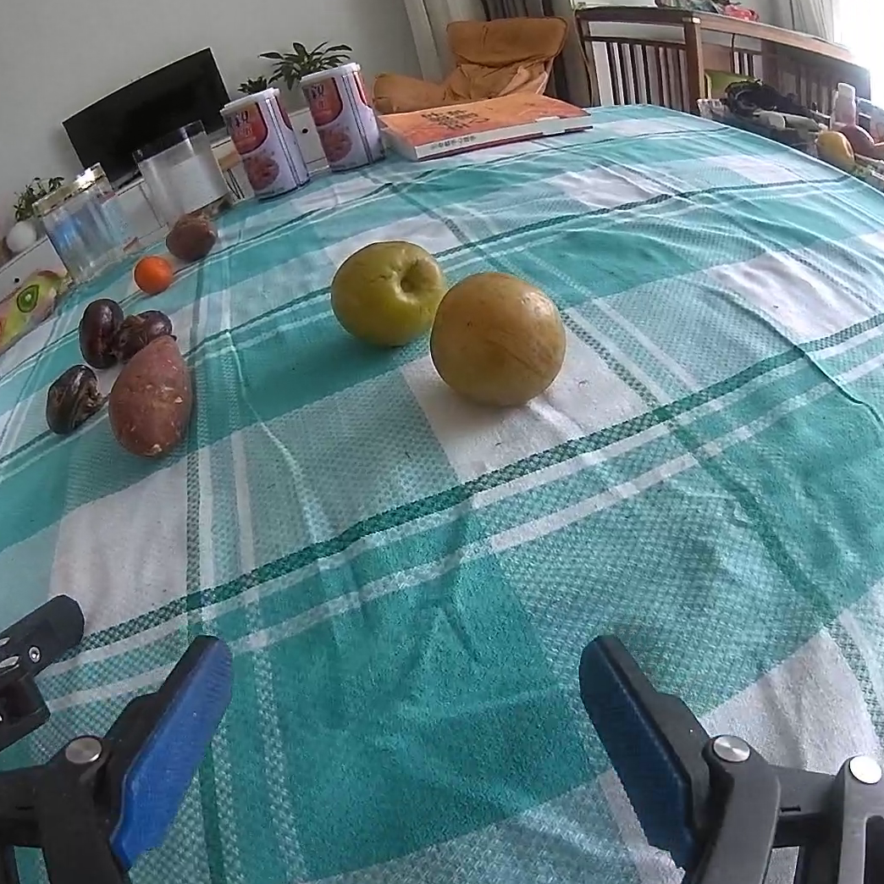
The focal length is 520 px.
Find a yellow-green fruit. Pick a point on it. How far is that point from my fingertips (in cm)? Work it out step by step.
Where the fingertips would meet: at (408, 646), depth ≈ 12.9 cm
Yellow-green fruit: at (496, 346), depth ≈ 16.3 cm
Ahead = object depth - fingertip depth = 16.3 - 12.9 = 3.4 cm
Right of the fingertips ≈ 2.9 cm
Down from the fingertips ≈ -8.7 cm
Distance = √(ahead² + right² + down²) = √(3.4² + 2.9² + (-8.7)²) = 9.8 cm
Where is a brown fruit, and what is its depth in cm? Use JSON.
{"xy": [152, 392], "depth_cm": 20.4}
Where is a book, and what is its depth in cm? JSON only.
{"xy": [454, 129], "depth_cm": 42.7}
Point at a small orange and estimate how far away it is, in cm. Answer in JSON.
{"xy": [152, 273], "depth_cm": 35.8}
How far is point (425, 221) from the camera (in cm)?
32.1
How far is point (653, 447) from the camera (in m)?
0.161
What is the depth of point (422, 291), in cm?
20.6
